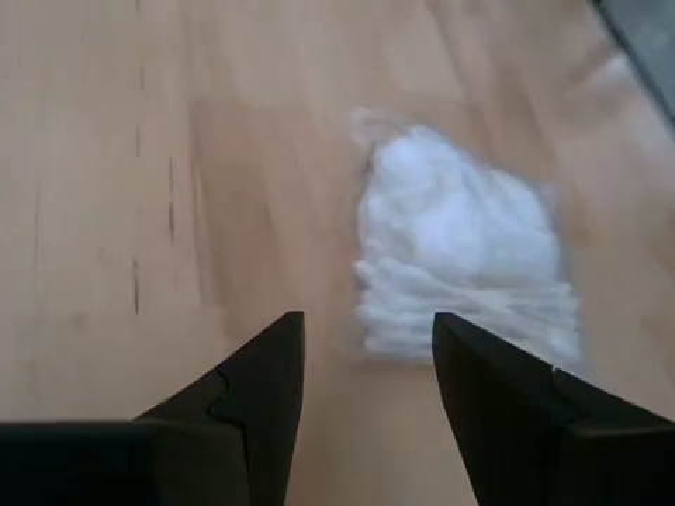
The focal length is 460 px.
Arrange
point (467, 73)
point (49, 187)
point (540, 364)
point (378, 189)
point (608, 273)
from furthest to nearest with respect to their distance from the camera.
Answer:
1. point (467, 73)
2. point (608, 273)
3. point (378, 189)
4. point (49, 187)
5. point (540, 364)

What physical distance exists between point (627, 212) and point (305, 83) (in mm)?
184

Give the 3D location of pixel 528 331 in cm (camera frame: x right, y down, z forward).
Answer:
(6.4, 2.6, 15.4)

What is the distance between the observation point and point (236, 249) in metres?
0.132

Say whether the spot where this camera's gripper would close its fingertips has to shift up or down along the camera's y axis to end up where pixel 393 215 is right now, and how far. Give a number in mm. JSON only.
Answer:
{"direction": "up", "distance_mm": 33}

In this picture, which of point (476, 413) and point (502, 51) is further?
point (502, 51)

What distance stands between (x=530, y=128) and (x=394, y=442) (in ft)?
0.600

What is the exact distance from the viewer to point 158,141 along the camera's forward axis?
13.8 centimetres

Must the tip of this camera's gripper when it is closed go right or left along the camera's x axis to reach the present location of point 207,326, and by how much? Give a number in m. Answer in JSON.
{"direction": "left", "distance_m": 0.042}

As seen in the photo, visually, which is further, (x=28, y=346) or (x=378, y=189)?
(x=378, y=189)

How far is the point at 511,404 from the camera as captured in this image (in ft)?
0.225

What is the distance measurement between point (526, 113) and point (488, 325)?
0.147 meters

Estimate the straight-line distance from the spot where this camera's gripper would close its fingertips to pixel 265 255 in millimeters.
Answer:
44

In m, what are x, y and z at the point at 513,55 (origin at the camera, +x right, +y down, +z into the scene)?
(0.104, -0.117, 0.270)

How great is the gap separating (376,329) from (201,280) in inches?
2.05

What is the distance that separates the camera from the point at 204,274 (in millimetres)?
125

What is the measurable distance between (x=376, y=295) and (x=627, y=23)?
414 millimetres

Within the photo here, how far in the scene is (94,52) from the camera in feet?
0.469

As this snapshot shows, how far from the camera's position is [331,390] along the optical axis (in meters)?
0.125

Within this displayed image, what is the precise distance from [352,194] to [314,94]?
0.046 m

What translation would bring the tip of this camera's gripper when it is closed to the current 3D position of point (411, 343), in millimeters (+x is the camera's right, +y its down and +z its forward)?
(14, 7, 26)

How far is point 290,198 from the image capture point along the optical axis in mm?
149

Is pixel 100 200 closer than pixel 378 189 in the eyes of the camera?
Yes

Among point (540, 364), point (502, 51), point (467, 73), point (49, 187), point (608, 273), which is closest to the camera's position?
point (540, 364)

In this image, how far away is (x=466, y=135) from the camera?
0.688 ft

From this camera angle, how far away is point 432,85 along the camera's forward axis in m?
0.217

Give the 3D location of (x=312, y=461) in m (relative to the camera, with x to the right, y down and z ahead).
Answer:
(-0.006, 0.053, 0.114)
